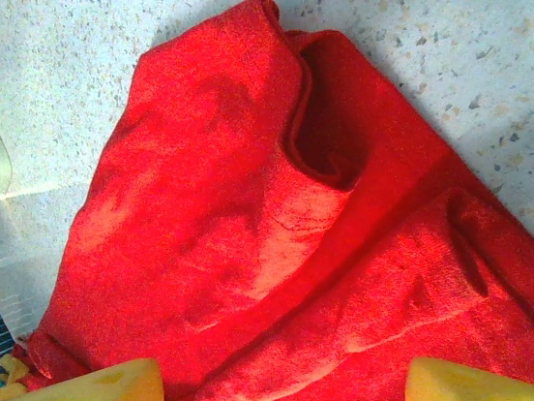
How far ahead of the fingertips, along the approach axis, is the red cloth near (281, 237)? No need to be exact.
5 cm

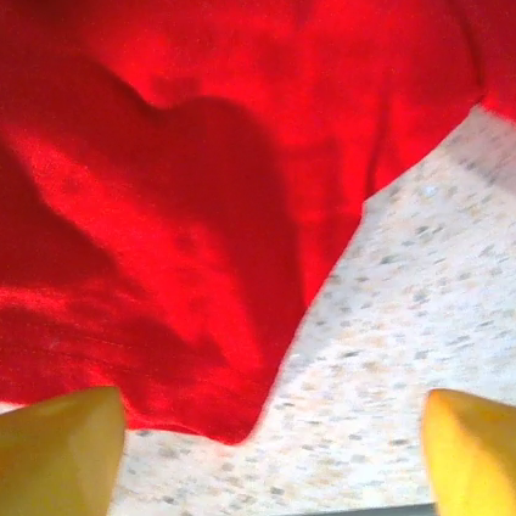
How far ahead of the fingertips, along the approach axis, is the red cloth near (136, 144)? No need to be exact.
5 cm

